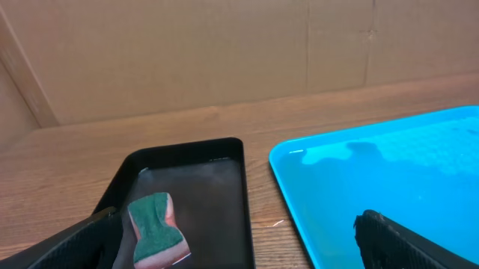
Input: Determine the lateral and vertical displacement of the end effector required to align it with the sponge in the end effector's frame. Use centimetres. Answer in a sentence.
Output: For the TCP to aim directly at the sponge, the required in-plane correction is 7.8 cm to the left and 14.0 cm down.
Input: How deep is the tray near x=394, y=167 relative to the fingertips, in the gripper's pointing direction (centimetres)? Answer in a sentence.
Output: Moving straight along its axis, the tool tip reaches the level of the tray near x=394, y=167 after 21.4 cm.
Input: Distance the end effector must still advance to draw even with the sponge (centimetres)? Answer in a sentence.
Output: For the fingertips to be even with the sponge, the arm must advance 9.8 cm.
Input: Which way must you shift to be aligned with the tray near x=394, y=167: left or right? Answer in a sentence.
Output: Relative to the gripper, the tray near x=394, y=167 is on the right.
